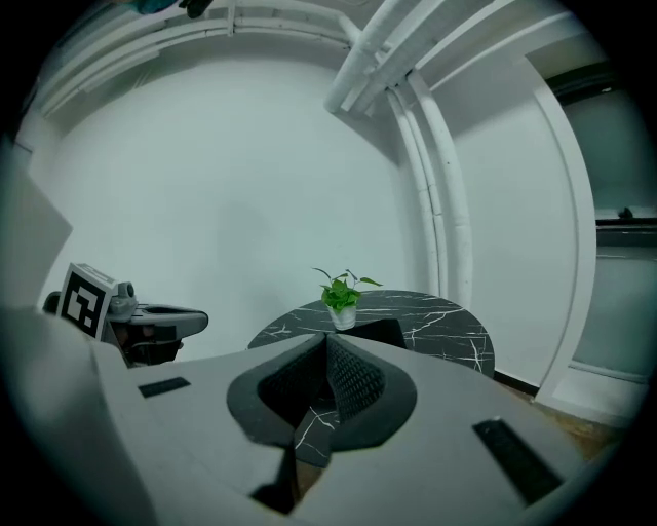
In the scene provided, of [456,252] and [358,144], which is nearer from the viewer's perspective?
[456,252]

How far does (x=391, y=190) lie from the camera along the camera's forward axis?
3.407ft

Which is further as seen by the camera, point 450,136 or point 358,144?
point 358,144

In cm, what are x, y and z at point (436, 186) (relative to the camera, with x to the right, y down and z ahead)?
(56.7, -38.6, 67.0)

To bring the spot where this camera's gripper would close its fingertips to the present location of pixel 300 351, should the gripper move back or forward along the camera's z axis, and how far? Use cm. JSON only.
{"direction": "back", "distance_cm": 2.4}

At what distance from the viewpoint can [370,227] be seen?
3.209 feet

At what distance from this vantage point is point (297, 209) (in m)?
0.809

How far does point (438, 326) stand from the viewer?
0.405 meters

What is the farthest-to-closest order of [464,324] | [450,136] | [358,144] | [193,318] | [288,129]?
[358,144]
[288,129]
[450,136]
[464,324]
[193,318]

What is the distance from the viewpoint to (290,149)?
779mm

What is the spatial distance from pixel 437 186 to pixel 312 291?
88.4 cm

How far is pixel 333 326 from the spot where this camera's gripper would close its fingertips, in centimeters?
50.0

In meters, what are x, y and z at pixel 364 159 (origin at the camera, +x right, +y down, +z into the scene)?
(0.254, -0.700, 0.957)

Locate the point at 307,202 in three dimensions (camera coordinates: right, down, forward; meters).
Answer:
(-0.116, -0.319, 0.829)

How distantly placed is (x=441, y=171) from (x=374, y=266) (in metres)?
0.676

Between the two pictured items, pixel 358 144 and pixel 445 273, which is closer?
pixel 445 273

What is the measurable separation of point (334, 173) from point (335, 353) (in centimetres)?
98.8

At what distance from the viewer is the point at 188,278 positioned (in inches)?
24.20

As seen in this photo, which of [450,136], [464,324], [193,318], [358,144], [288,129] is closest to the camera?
[193,318]

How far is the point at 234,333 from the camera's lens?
70.0 cm

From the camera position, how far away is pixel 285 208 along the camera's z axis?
0.788 metres

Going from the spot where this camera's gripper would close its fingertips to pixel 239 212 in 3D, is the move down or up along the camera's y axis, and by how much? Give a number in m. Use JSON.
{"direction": "up", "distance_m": 0.296}

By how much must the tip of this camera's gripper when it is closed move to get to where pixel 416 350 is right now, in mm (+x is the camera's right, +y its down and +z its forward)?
(235, 183, 232)

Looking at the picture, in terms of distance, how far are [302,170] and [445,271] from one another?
980mm

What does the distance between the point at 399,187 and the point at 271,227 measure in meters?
0.975

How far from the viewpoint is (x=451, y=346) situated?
307mm

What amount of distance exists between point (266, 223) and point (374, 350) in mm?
794
